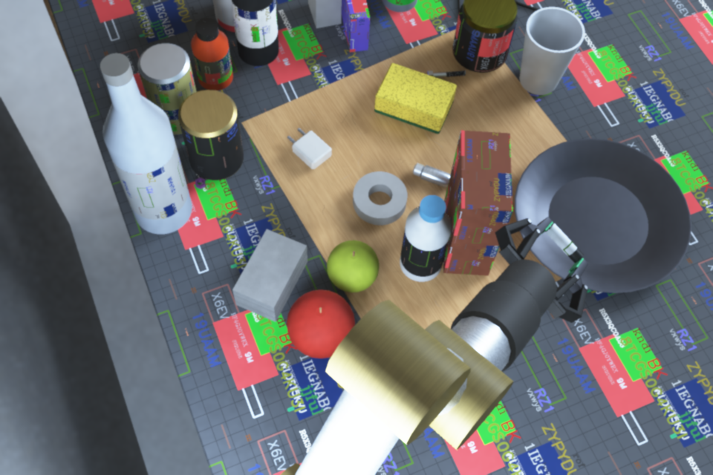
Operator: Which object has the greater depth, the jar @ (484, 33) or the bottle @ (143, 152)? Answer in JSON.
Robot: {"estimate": "jar"}
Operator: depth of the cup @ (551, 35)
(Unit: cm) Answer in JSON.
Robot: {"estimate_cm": 125.0}
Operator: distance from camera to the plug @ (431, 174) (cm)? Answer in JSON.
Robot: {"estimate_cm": 118.8}
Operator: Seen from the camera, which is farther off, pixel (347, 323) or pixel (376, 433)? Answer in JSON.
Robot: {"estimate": "pixel (347, 323)"}
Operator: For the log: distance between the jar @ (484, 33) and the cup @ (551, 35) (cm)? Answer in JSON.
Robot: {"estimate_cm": 10.4}
